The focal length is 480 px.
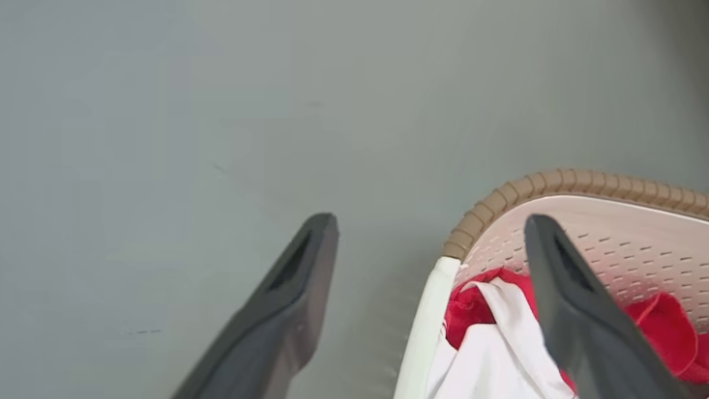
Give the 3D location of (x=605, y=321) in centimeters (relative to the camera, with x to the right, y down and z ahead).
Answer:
(4.1, 2.0, 7.2)

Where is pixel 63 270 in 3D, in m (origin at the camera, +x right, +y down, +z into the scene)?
(-0.168, 0.041, 0.294)

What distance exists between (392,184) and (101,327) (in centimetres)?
19.5

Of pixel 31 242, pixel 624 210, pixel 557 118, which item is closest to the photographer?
pixel 624 210

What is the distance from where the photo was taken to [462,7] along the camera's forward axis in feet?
1.296

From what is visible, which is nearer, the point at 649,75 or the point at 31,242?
the point at 31,242

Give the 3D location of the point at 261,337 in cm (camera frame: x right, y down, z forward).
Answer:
(-1.5, 2.3, 8.1)

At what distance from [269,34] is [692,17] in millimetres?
398

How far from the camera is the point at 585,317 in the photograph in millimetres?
74

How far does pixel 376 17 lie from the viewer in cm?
38.2

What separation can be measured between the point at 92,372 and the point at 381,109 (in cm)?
24.4

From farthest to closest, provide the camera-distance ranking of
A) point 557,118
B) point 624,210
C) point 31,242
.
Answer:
point 557,118 > point 31,242 > point 624,210

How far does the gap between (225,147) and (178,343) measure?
0.128m

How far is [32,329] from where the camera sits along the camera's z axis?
0.923 feet

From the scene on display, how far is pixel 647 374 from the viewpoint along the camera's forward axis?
63 mm

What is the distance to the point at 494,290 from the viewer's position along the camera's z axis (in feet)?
0.838

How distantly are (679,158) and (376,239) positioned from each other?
266 mm

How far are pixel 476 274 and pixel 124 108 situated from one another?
25.3 cm

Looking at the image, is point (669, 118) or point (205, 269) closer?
point (205, 269)

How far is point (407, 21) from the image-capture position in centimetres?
38.4

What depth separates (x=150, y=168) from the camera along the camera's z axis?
0.321 m

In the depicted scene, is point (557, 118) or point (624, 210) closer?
point (624, 210)

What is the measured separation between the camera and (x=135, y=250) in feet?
0.991
